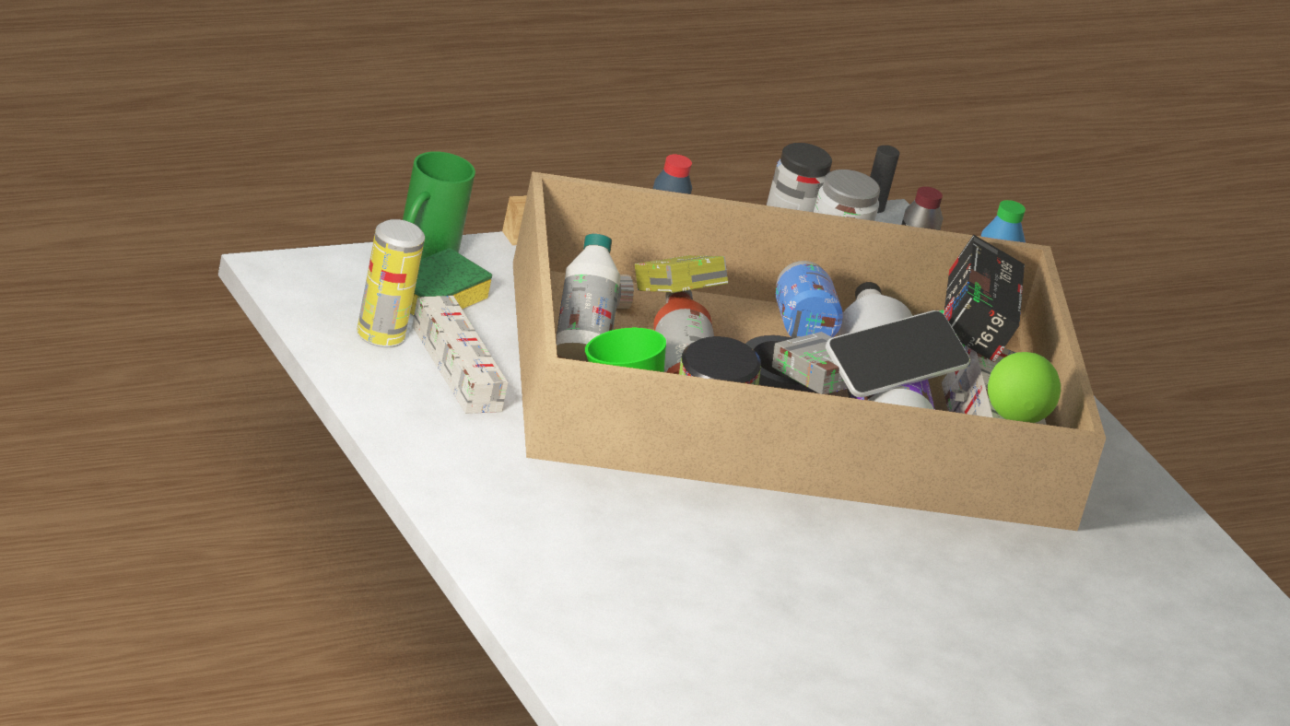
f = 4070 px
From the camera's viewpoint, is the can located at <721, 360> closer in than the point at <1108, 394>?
yes

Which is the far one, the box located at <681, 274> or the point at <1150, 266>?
the point at <1150, 266>

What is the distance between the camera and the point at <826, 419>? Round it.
4.3 m

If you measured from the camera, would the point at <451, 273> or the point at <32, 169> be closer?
the point at <451, 273>

